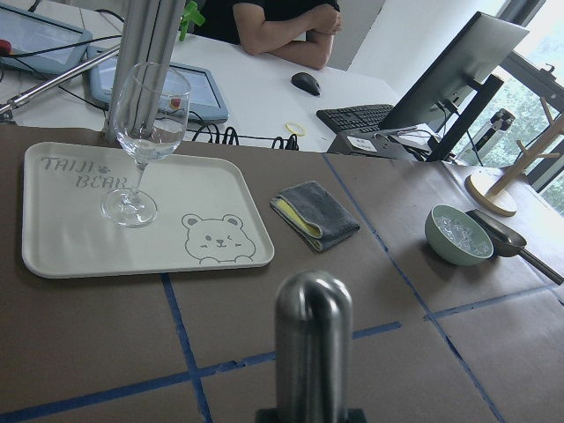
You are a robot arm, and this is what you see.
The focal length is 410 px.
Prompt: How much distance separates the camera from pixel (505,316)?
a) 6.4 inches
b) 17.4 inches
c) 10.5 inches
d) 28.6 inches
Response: d) 28.6 inches

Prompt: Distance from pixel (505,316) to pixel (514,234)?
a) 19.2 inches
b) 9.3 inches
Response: b) 9.3 inches

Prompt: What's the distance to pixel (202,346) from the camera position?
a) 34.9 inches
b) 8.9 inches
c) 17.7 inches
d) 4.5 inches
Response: c) 17.7 inches

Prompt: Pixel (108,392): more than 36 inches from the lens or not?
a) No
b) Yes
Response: a) No

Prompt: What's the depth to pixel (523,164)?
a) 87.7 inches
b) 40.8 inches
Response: b) 40.8 inches

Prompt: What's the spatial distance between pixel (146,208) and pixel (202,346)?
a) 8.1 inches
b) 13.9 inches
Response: a) 8.1 inches

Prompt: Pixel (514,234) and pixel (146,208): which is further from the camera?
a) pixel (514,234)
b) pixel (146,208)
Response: a) pixel (514,234)

